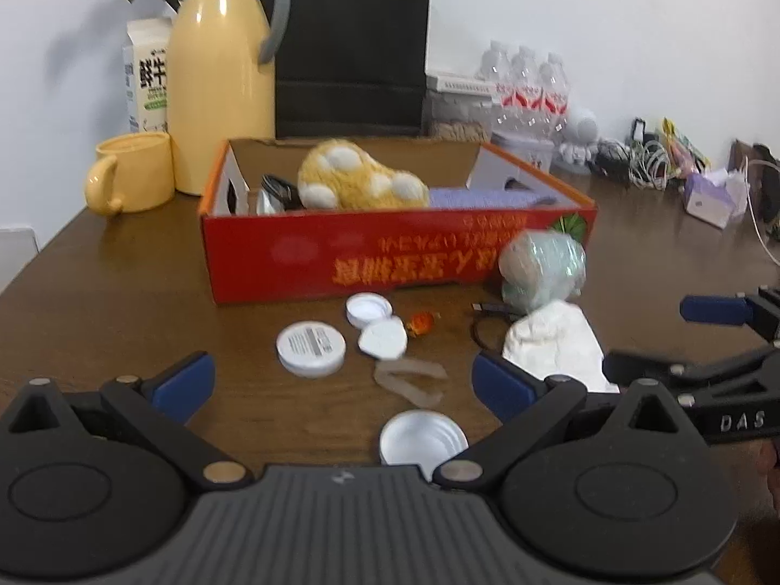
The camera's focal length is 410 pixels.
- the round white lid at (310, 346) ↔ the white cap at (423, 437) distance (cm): 9.1
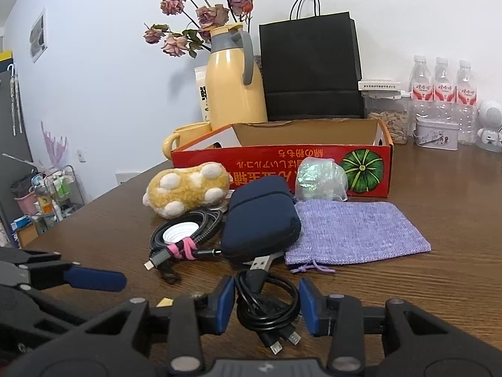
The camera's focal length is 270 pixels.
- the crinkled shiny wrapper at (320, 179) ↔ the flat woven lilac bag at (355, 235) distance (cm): 7.7
